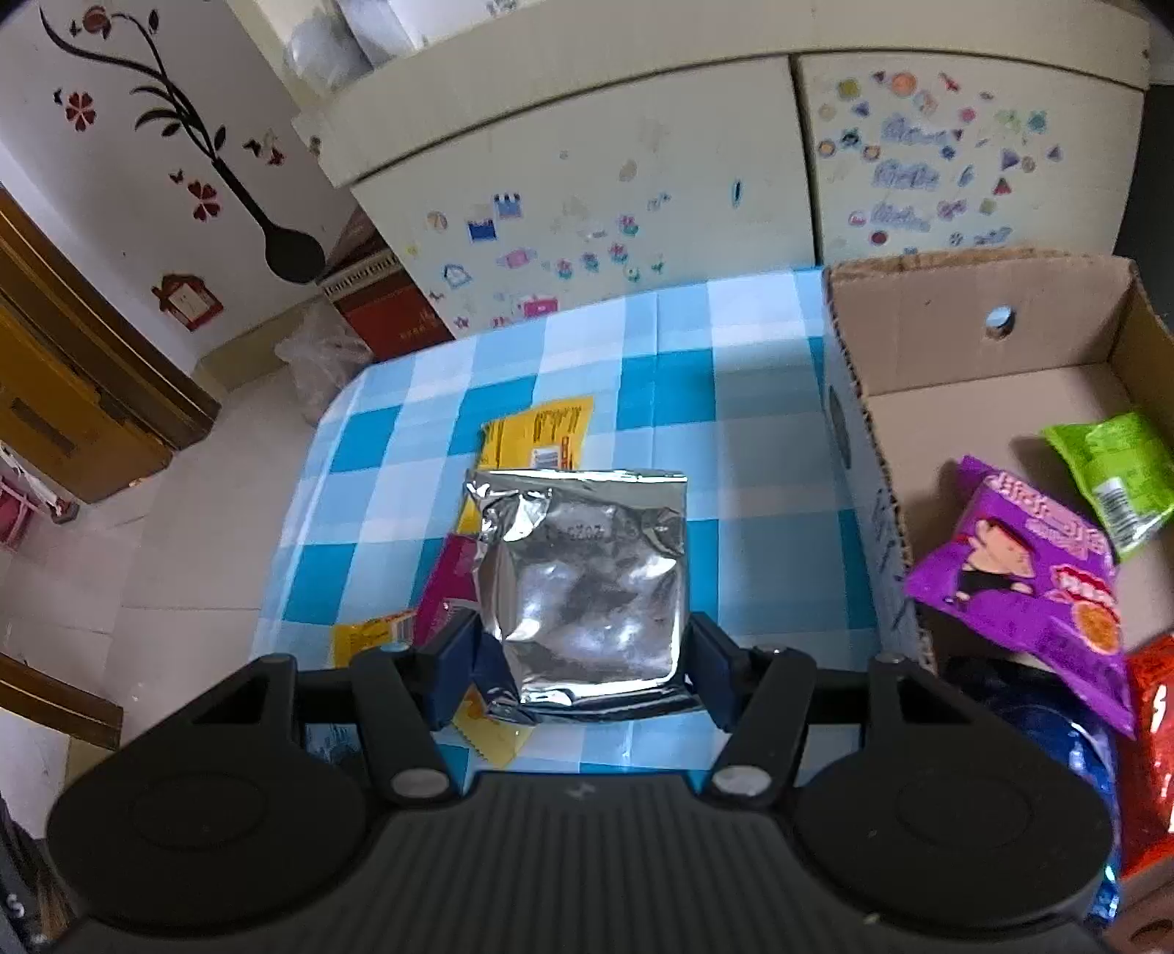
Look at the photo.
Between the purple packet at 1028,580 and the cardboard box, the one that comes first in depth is the purple packet.
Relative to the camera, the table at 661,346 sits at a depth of 31 cm.
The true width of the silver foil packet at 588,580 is 5 cm.
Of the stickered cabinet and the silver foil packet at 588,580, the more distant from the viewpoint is the stickered cabinet.
